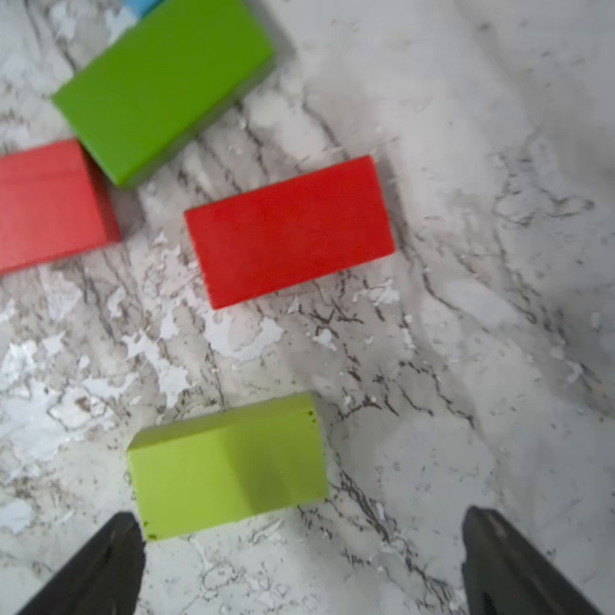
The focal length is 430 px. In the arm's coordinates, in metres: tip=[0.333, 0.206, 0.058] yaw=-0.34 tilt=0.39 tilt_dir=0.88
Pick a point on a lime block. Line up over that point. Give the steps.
Lime block: at (228, 466)
Going straight down, the gripper lands at: (277, 452)
Offset right in the image: about -0.015 m
Offset up in the image: about -0.004 m
Image right, in the arm's axes = (cos(yaw), sin(yaw)) = (cos(-0.34), sin(-0.34)) = (0.943, -0.333)
Image up, in the arm's axes = (-sin(yaw), cos(yaw)) = (0.333, 0.943)
Move = offset right * image right + offset up * image up = -0.015 * (0.943, -0.333) + (-0.004) * (0.333, 0.943) = (-0.015, 0.001) m
Goal = tip + move = (0.333, 0.206) + (-0.015, 0.001) = (0.318, 0.207) m
Length of the move = sqrt((-0.015)^2 + 0.001^2) = 0.015 m
Lined up already (within 0.02 m)? 0.015 < 0.02, so yes
